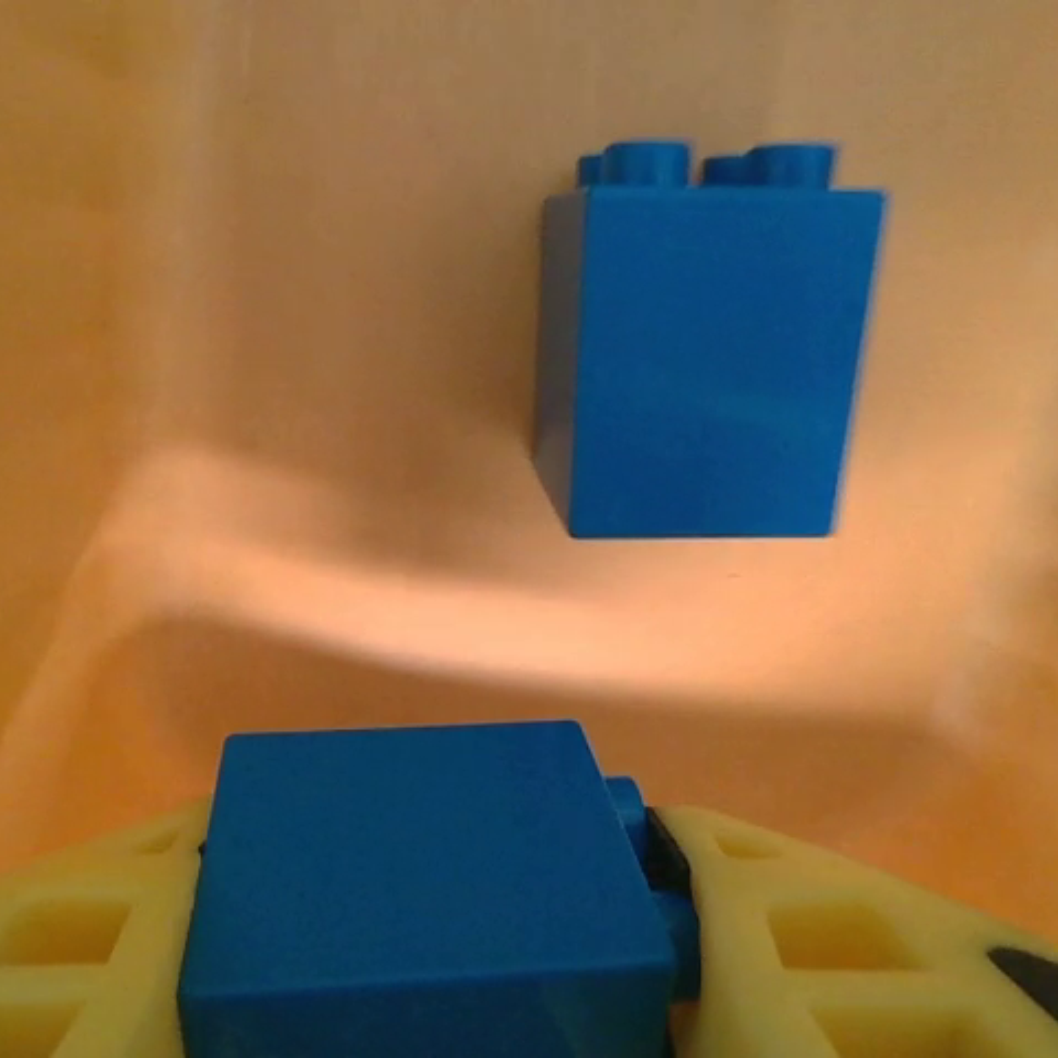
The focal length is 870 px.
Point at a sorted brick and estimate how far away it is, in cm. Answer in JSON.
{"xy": [708, 364], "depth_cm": 9.4}
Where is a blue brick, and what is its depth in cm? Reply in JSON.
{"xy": [422, 884], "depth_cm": 7.0}
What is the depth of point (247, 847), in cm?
7.8
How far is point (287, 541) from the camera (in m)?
0.132
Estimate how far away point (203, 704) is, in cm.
13.9
